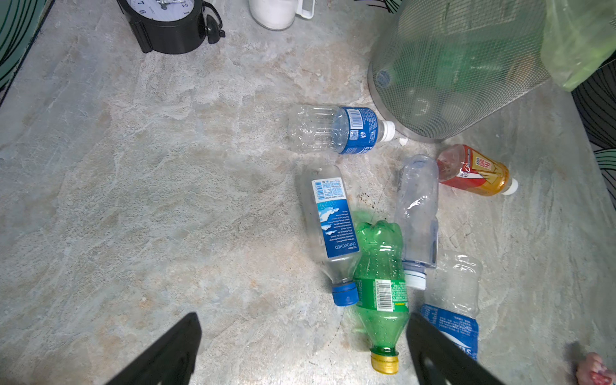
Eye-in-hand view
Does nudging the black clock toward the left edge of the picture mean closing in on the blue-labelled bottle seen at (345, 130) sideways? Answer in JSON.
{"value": "no"}

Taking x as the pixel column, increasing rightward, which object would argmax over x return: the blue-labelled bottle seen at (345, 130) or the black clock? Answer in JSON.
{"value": "the blue-labelled bottle"}

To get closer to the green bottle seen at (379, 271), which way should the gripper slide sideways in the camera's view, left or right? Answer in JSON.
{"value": "right"}

